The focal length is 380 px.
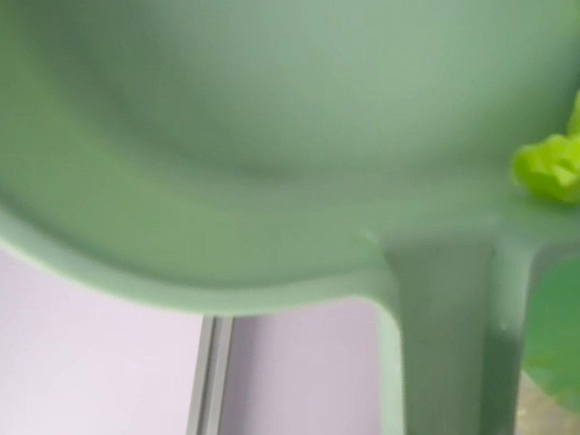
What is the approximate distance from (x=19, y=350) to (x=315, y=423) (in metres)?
0.31

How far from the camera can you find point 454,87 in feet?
0.26

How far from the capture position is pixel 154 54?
7.3 centimetres

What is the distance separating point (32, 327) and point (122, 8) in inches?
18.43

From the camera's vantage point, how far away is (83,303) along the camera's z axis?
18.25 inches

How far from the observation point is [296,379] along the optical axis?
445 mm

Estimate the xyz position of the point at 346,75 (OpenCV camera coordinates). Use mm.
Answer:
(11, -25, 75)

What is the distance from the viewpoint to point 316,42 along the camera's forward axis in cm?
7.3

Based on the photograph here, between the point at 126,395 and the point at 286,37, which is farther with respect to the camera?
the point at 126,395

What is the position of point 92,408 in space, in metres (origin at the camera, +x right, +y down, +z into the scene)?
(-0.193, 0.185, 0.439)

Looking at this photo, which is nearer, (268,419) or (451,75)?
(451,75)

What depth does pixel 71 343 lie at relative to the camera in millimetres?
455

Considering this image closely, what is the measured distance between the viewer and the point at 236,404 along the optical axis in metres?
0.43

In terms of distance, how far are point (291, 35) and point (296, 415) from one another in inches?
17.21

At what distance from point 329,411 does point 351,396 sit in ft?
0.10

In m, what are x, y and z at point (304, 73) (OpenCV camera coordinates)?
(0.003, -0.024, 0.075)

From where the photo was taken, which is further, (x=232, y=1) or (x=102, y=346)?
(x=102, y=346)

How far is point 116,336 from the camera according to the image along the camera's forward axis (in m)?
0.46

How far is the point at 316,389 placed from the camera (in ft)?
1.46
